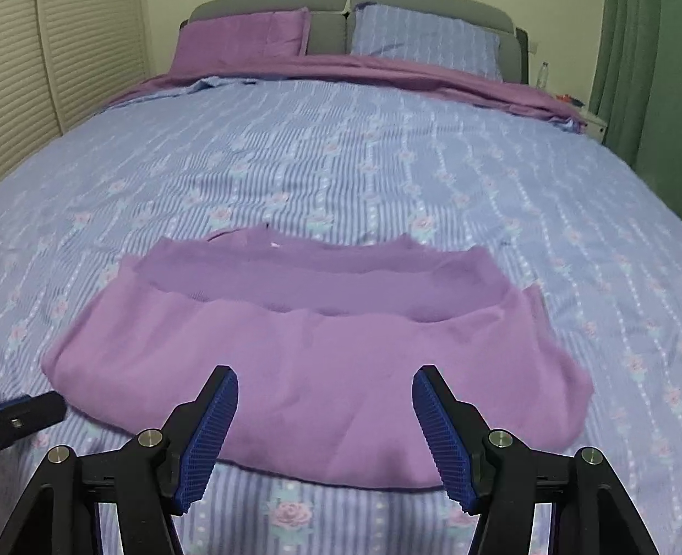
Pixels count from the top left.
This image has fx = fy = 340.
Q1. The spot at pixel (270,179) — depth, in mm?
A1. 373 mm.

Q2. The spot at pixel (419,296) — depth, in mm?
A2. 264 mm.

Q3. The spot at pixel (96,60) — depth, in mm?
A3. 1227 mm.

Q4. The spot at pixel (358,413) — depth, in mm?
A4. 183 mm.

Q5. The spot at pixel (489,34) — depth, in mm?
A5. 1208 mm.

